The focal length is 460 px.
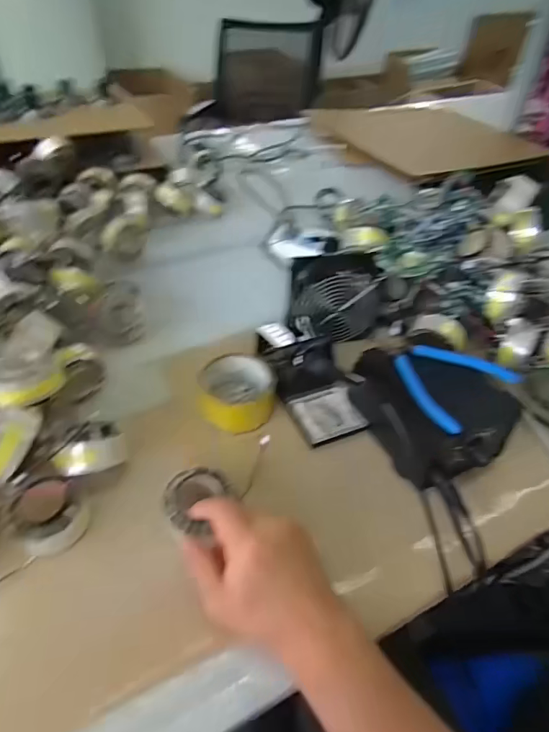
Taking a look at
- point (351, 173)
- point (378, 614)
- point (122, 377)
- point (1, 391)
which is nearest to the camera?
point (1, 391)

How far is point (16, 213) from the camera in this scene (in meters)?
0.691

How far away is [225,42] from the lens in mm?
2032

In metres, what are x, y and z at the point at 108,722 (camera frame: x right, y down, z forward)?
(-0.123, 0.265, 0.341)

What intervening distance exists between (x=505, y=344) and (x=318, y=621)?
40.9cm

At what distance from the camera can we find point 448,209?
68.6cm

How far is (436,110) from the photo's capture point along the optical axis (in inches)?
53.69

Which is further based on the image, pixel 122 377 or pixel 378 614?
pixel 122 377

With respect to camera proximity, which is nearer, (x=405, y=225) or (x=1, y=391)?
(x=1, y=391)

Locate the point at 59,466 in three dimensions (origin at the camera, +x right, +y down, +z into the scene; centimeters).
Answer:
(-20.3, 9.5, 43.4)

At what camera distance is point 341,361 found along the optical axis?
52.8 cm

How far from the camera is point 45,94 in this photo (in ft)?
3.412

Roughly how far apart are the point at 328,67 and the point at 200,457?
2317mm

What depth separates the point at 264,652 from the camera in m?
0.347

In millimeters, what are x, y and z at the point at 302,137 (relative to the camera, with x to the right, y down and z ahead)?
(76, -610, 1224)

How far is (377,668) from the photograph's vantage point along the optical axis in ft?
1.146

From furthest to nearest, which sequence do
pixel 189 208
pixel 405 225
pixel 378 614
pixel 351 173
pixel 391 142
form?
pixel 391 142 > pixel 351 173 > pixel 189 208 > pixel 405 225 > pixel 378 614

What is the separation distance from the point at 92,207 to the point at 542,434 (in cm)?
78.8

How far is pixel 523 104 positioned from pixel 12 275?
4.558 ft

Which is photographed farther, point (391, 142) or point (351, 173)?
point (391, 142)

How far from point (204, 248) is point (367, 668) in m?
0.690

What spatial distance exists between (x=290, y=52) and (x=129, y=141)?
1.505 meters

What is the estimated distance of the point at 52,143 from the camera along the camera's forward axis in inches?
33.58
